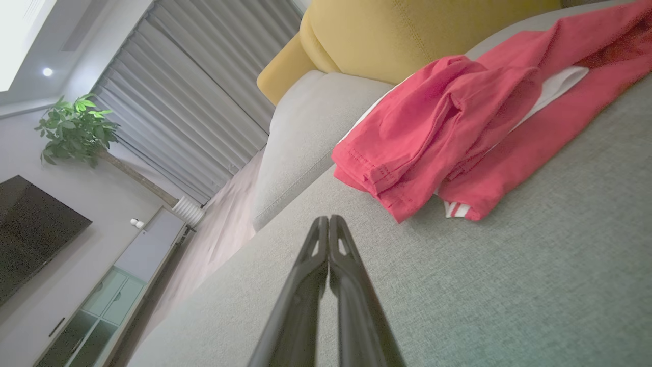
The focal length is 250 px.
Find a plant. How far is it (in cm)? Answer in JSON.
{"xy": [77, 129], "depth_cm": 268.9}
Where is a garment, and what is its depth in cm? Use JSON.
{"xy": [458, 128], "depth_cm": 17.2}
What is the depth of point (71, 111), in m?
2.795
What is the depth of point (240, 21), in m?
3.119
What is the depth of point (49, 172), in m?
2.484
